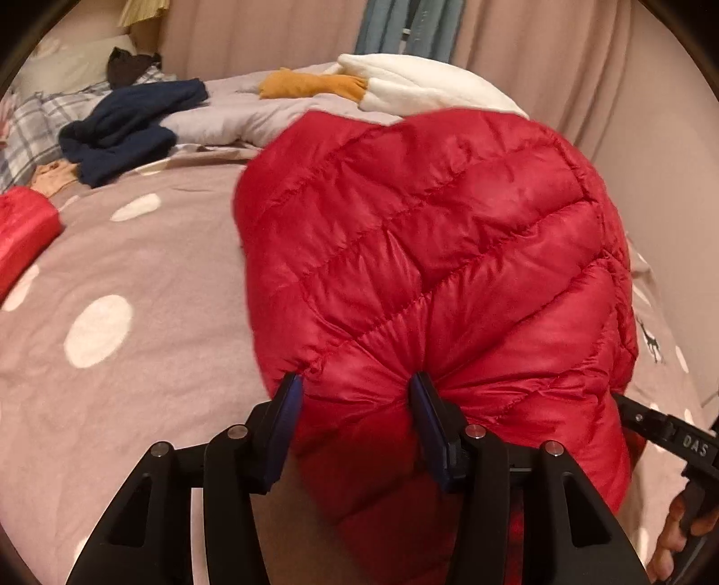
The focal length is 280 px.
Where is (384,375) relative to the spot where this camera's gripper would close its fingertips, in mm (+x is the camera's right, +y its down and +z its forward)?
(11, -7, -17)

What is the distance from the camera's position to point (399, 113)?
52.1cm

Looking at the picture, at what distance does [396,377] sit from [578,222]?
0.421 ft

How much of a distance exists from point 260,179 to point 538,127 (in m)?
0.195

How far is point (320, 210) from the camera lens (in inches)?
5.37

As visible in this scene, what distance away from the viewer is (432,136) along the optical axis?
12.6cm

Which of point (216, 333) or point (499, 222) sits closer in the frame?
point (499, 222)

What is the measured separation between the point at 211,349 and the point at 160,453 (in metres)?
0.100

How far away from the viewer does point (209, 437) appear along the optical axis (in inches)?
4.54

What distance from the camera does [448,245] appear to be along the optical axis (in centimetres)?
11.6

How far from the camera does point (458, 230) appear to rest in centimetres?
11.5

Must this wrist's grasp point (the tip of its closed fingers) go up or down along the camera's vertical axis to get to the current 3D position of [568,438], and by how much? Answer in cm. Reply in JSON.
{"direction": "down", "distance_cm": 2.0}

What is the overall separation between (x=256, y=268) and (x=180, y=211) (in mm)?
186

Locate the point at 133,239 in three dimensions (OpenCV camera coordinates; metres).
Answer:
(-0.223, -0.069, 0.200)

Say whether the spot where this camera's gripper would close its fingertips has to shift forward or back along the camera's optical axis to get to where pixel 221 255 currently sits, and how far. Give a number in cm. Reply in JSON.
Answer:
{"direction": "forward", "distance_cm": 7.6}

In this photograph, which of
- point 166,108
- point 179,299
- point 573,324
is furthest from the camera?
point 166,108

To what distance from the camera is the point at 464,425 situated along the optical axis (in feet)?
0.256

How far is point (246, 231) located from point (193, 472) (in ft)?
0.468

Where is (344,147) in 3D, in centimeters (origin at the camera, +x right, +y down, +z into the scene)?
(-0.9, -9.6, 14.5)

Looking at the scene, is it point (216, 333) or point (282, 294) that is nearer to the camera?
point (282, 294)

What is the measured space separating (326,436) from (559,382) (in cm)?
10.6

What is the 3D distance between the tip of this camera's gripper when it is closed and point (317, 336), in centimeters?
3.1

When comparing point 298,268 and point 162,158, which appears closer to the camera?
point 298,268

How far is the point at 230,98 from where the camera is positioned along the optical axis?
514 millimetres

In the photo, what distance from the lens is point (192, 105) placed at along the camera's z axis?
0.424 metres

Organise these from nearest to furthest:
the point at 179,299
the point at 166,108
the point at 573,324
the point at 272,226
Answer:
the point at 573,324 < the point at 272,226 < the point at 179,299 < the point at 166,108

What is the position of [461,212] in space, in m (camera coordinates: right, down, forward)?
(0.047, -0.044, 0.116)
